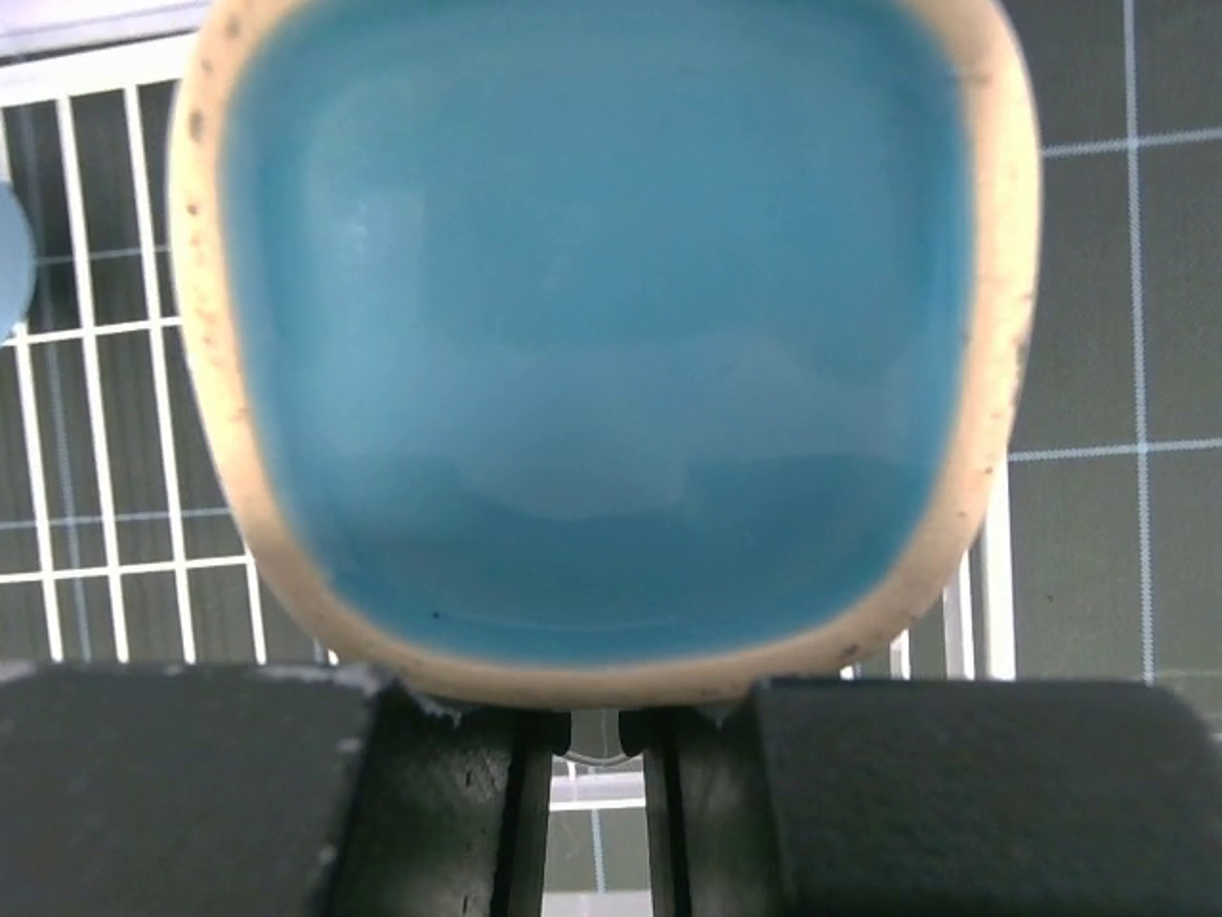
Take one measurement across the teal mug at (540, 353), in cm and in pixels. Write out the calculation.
Physical span ≈ 7.2 cm
Edges: (188, 353), (1024, 353)
Span in pixels = 1024 - 188 = 836 px
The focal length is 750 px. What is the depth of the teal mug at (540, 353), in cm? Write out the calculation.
Depth = focal length × physical span / span in pixels = 750 × 7.2 / 836 = 6.5 cm
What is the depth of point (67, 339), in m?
0.30
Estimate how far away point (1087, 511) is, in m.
0.27
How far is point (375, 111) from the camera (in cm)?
6.3
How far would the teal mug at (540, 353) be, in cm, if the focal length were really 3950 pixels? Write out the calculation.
Depth = focal length × physical span / span in pixels = 3950 × 7.2 / 836 = 34.0 cm
